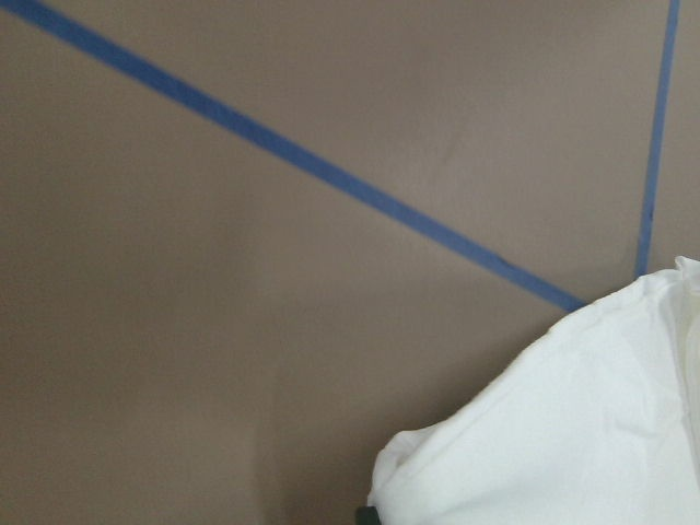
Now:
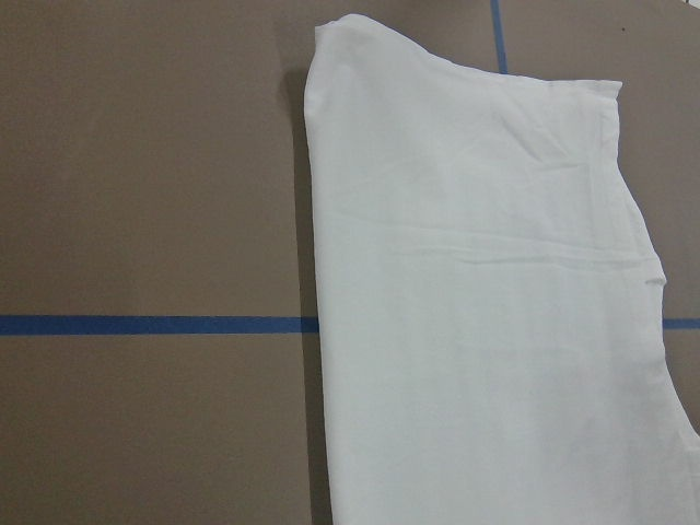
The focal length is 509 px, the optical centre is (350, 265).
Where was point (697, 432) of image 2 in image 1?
out of view
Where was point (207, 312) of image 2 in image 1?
[223, 92]
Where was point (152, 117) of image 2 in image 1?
out of view
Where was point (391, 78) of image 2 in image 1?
out of view
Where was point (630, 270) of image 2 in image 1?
out of view
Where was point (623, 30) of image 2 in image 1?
out of view
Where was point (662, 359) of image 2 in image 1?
out of view
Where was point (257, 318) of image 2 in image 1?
[281, 132]
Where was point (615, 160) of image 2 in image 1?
out of view
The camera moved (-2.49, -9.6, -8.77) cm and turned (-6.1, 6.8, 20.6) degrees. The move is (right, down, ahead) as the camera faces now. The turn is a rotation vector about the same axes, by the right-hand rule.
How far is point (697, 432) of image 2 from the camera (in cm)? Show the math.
Match in image 1: out of view, so can't triangulate
Depth ≈ 45.3 cm
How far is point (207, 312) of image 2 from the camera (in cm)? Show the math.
Match in image 1: (223, 92)
Lens distortion: small
Without the rotation = (223, 92) rotated by (6.1, -6.8, -20.6) degrees = (83, 94)
Disparity in y = 94 - 312 = -218 px
Pixels from centre = 94 - 265 = -171 px
Depth = (focal length · move down - pixels from centre · move ahead) / disparity = (509 · (-9.6) - (-171) · (-8.77)) / (-218) = (-4886.4 - 1499.67) / (-218) = -6386.07 / (-218) = 29.3 cm
